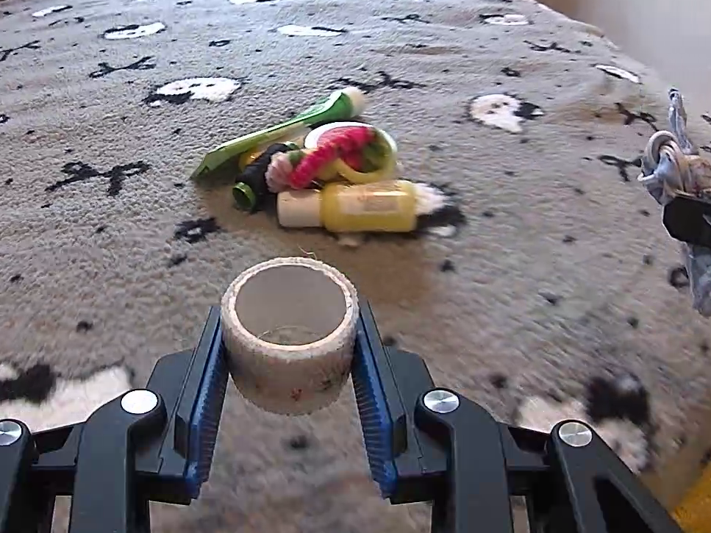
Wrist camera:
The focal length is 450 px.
If something moved straight from the lens to each object at the same pace, which trip, to the white tape roll or the yellow bottle located at (387,205), would be quicker?
the white tape roll
Taking image rows numbered from the top, is the row of the white tape roll minus the row of the yellow bottle located at (387,205) positive or negative?
positive
